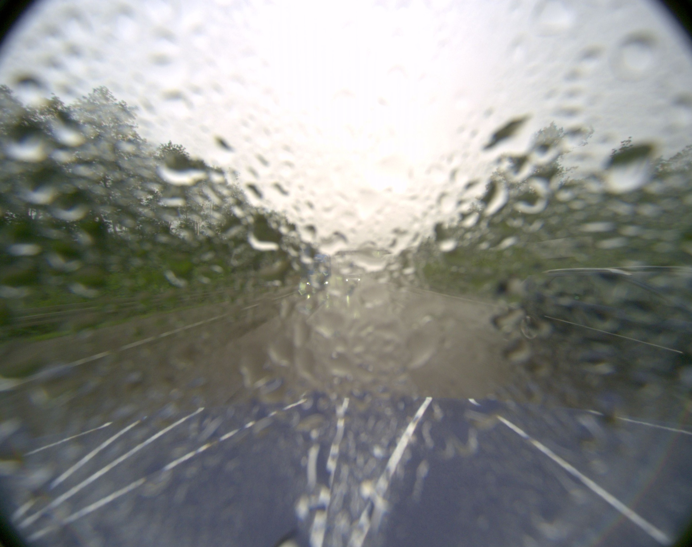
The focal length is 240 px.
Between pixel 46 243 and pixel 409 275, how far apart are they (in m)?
51.0

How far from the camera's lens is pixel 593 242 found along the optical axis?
1616 centimetres

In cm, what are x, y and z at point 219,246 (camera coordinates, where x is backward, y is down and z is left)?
(-3919, -480, 2062)

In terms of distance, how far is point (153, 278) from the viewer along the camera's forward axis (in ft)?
62.6

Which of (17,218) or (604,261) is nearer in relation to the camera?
(604,261)

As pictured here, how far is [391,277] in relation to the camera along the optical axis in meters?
42.0

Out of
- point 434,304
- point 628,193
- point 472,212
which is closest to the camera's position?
point 434,304

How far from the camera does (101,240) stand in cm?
3500

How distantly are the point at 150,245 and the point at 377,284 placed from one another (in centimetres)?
4518

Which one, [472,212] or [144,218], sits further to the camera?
[472,212]

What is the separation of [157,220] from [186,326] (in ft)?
135

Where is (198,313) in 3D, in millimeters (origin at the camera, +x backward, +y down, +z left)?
(-12032, 1835, 7385)

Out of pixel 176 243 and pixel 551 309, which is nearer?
pixel 551 309

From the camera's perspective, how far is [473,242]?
6730cm

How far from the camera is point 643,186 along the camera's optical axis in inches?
991

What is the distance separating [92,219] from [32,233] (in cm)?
587

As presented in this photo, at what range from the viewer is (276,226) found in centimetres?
6659

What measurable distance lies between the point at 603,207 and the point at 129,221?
6287 cm

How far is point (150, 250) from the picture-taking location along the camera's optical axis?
3593 centimetres

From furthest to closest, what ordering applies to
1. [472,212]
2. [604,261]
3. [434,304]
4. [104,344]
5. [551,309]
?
[472,212], [434,304], [604,261], [104,344], [551,309]

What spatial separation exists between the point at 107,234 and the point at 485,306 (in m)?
47.2

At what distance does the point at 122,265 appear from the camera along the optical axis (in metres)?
34.2

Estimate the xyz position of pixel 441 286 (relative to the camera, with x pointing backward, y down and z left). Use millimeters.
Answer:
(-18342, 819, -7093)
